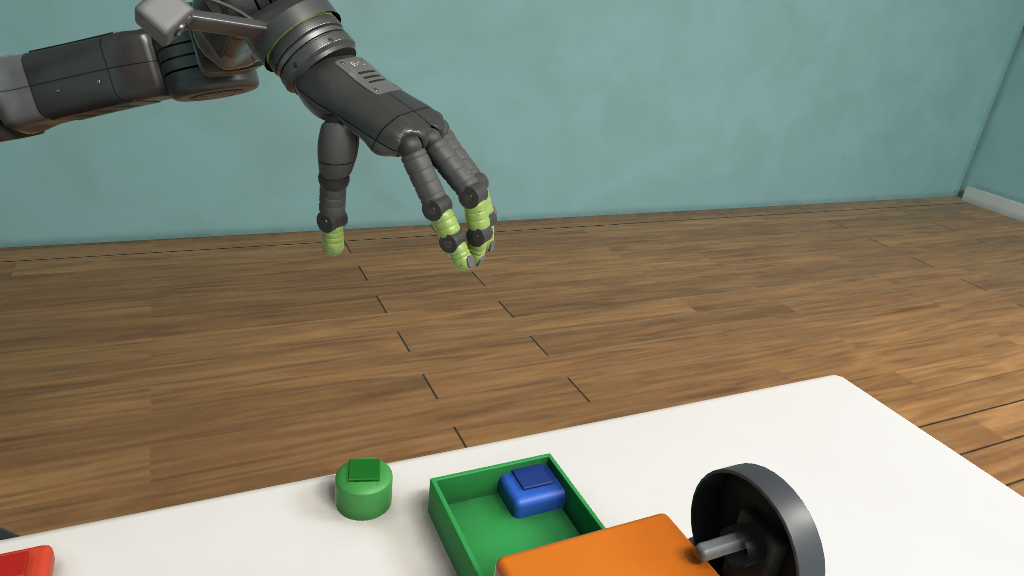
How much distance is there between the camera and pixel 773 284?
3.15 metres

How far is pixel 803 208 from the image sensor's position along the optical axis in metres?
4.33

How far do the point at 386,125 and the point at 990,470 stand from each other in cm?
224.9

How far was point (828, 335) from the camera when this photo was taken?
273.3cm

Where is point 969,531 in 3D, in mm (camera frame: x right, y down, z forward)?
(402, 214, 613)

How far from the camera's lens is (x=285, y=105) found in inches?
112.87

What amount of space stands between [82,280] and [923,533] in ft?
8.81

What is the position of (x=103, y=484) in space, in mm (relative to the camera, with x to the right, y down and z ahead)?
(-945, 455, 1612)

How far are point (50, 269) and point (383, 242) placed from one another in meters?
1.25

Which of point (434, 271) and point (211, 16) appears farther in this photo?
point (434, 271)

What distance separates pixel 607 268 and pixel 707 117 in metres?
1.26

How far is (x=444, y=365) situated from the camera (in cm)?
223.5

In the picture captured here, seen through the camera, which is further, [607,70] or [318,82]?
[607,70]

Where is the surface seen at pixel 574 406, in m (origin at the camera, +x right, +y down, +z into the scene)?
(0.189, 0.358, 2.103)

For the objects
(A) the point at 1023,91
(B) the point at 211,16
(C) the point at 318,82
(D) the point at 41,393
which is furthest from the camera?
(A) the point at 1023,91

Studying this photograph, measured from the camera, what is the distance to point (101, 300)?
2.38m

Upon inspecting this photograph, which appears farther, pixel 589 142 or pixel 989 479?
pixel 589 142

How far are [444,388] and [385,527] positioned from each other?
1.58 metres

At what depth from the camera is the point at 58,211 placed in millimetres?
2688

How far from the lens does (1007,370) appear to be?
262.3cm

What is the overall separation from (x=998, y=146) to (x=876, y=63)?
135.6 cm

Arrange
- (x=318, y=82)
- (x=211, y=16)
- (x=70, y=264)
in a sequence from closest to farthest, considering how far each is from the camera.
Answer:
(x=211, y=16) < (x=318, y=82) < (x=70, y=264)

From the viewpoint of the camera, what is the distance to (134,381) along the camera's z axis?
198.2cm
